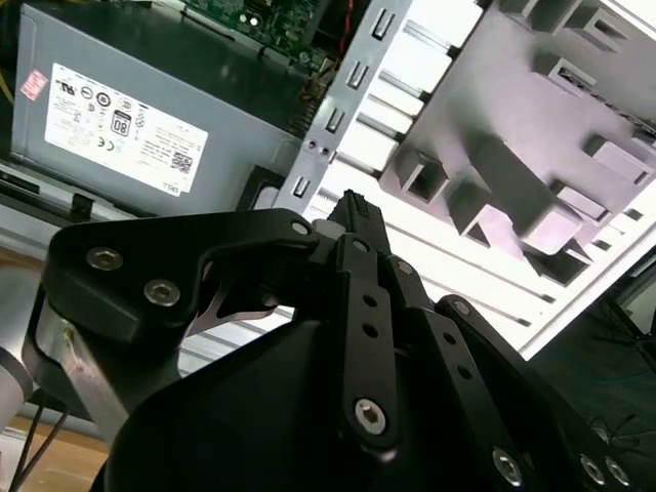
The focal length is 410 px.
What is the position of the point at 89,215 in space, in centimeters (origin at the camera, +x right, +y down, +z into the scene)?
(-13.1, -1.5, 22.2)

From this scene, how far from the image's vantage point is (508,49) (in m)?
0.314

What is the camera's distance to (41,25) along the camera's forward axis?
0.182 metres

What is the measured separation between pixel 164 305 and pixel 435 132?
12.66 inches

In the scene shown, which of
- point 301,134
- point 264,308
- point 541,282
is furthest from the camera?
point 541,282

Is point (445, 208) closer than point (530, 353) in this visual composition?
Yes

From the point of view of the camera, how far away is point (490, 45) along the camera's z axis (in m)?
0.313

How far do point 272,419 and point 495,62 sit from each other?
338 millimetres

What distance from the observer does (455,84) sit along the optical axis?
33.0 cm

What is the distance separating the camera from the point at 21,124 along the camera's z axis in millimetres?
207

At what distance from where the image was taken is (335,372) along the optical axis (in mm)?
73

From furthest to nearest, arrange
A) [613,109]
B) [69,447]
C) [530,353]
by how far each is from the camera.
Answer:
[69,447] > [530,353] > [613,109]

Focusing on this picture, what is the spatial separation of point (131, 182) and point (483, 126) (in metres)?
0.279

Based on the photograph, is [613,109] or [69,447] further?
[69,447]

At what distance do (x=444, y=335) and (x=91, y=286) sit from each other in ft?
0.250

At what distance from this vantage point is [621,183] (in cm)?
36.7

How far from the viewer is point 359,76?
6.87 inches

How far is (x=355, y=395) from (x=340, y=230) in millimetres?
78

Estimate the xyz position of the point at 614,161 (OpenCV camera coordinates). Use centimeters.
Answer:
(24.8, -7.0, 34.6)

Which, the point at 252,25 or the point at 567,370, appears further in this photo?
the point at 567,370

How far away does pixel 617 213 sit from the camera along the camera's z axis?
0.383 metres

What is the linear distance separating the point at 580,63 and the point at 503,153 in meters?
0.090

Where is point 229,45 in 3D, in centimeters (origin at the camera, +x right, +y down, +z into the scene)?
(-7.6, -15.3, 31.3)
